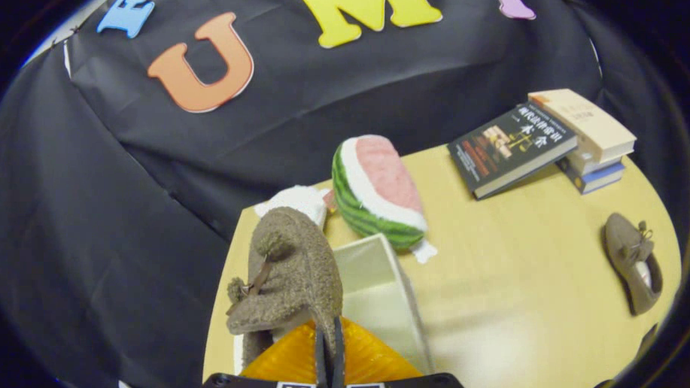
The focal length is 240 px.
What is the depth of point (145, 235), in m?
0.656
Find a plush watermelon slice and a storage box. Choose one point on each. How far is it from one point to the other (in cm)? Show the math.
Plush watermelon slice: at (378, 195), depth ≈ 37.3 cm
Storage box: at (381, 310), depth ≈ 33.9 cm
Gap across the image ≈ 20.2 cm
Depth gap = 37.3 - 33.9 = 3.4 cm
Total distance = sqrt(gap across the image^2 + depth gap^2) = sqrt(20.2^2 + 3.4^2) = 20.5 cm
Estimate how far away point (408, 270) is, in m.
0.393
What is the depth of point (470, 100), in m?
0.577
